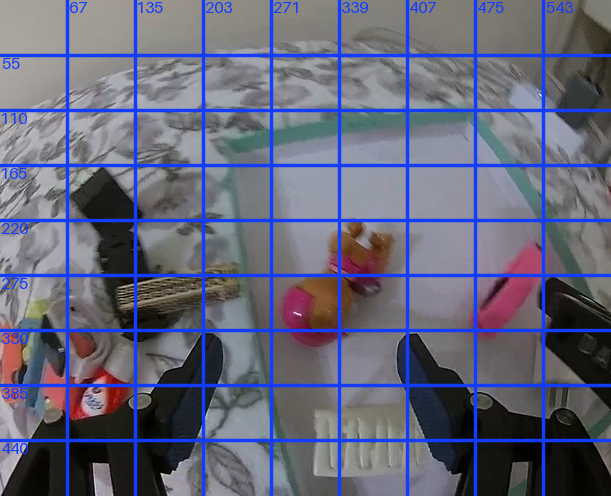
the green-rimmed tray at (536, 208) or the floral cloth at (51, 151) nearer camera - The green-rimmed tray
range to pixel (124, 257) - 7.4 in
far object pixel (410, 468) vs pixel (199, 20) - Pixel (199, 20)
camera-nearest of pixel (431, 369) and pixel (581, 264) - Pixel (431, 369)
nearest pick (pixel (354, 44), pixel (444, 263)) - Pixel (444, 263)
